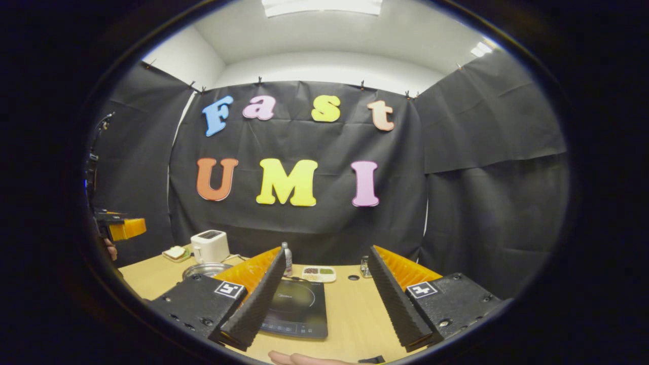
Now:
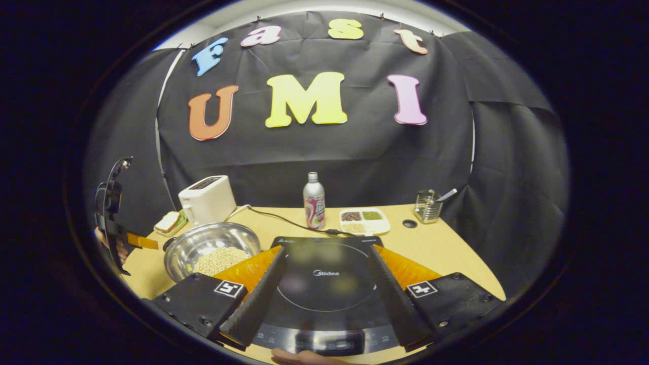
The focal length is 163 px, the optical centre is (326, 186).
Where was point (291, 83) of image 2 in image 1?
[277, 168]
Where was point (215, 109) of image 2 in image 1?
[219, 176]
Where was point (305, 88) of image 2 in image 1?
[287, 174]
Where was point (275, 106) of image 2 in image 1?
[264, 186]
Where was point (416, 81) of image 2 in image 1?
[374, 165]
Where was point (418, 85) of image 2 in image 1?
[375, 169]
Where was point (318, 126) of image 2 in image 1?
[294, 207]
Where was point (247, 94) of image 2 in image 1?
[244, 170]
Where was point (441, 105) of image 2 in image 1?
[397, 183]
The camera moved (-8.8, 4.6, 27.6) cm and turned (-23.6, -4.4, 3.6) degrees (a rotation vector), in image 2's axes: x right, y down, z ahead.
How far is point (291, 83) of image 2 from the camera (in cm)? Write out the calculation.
Same point in image 1: (277, 168)
Lens distortion: too large to triangulate
Estimated depth ~ 60.7 cm
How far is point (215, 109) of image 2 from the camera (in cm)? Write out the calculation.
Same point in image 1: (219, 176)
Lens distortion: too large to triangulate
Estimated depth ~ 57.6 cm
